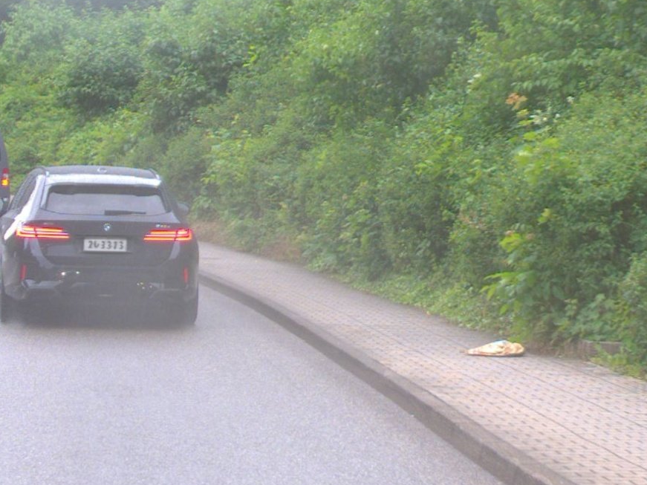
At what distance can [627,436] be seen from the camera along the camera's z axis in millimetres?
14025

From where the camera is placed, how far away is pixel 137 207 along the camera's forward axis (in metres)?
23.3

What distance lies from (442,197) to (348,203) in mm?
5542

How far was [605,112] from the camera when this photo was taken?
2325 centimetres

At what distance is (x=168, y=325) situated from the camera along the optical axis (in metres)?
23.4

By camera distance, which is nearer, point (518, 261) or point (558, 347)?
point (558, 347)

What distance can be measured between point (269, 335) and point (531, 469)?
10729 mm

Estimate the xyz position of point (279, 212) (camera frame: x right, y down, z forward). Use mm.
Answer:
(-658, -441, 38412)

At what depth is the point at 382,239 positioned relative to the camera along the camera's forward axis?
98.2ft

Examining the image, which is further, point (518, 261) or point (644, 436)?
point (518, 261)

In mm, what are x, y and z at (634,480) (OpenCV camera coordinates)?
(1452, 1106, 11888)

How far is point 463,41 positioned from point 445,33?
22 cm

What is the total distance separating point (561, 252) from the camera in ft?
69.7

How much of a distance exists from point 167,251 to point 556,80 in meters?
4.27

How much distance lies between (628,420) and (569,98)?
33.5ft

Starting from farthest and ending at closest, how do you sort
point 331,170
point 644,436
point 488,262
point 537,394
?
point 331,170, point 488,262, point 537,394, point 644,436

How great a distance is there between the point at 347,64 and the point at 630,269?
12.9 meters

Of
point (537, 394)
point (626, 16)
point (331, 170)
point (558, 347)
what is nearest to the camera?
point (537, 394)

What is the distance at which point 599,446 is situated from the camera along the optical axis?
13.4 meters

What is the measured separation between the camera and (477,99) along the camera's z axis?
90.8 ft

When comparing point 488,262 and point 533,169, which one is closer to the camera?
point 533,169

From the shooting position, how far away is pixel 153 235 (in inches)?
921

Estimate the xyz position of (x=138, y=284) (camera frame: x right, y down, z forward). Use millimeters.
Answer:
(-1698, 378, 23408)
